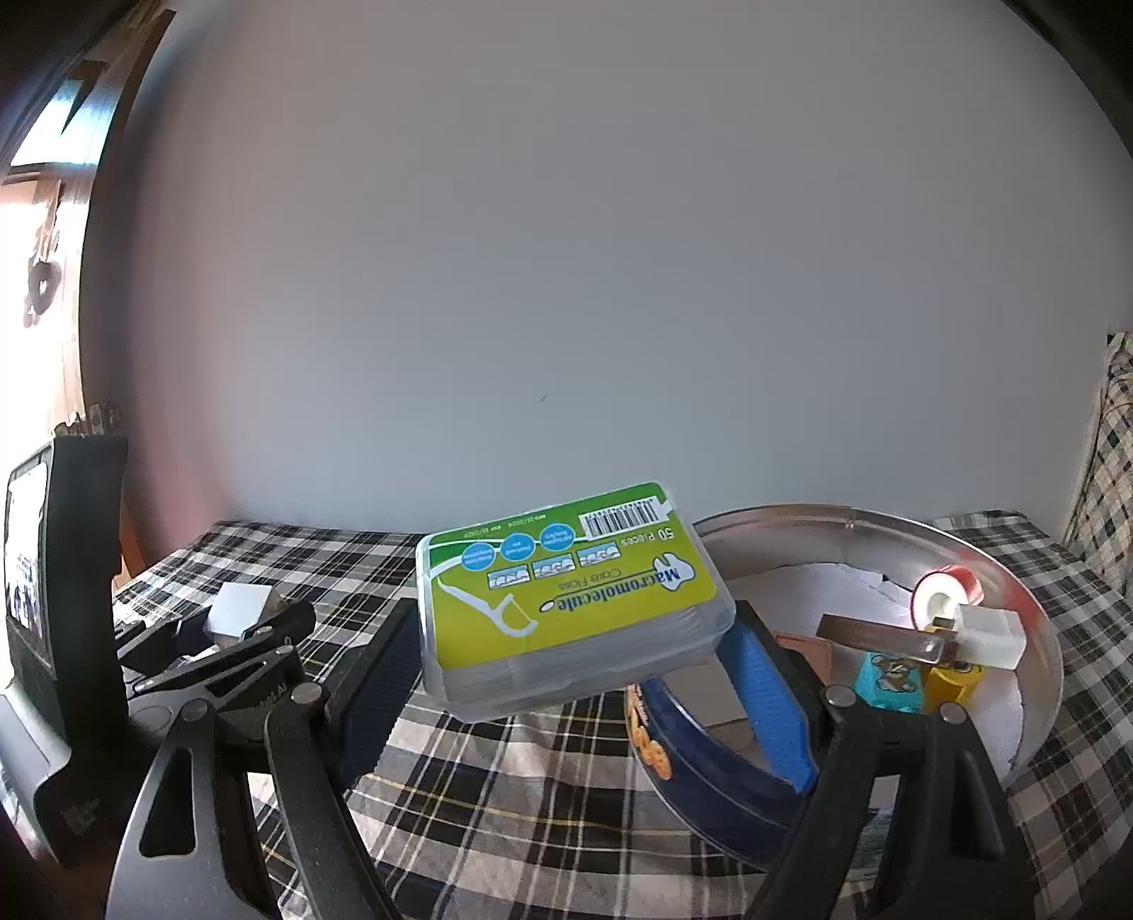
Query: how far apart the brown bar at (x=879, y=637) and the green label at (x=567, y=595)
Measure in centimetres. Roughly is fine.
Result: 20 cm
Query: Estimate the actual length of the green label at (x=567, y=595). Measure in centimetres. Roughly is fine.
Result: 7 cm
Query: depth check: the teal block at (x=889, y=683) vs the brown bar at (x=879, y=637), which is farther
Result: The brown bar
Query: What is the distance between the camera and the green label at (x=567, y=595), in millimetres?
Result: 103 mm
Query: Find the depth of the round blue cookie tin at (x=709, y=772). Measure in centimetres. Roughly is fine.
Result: 13 cm
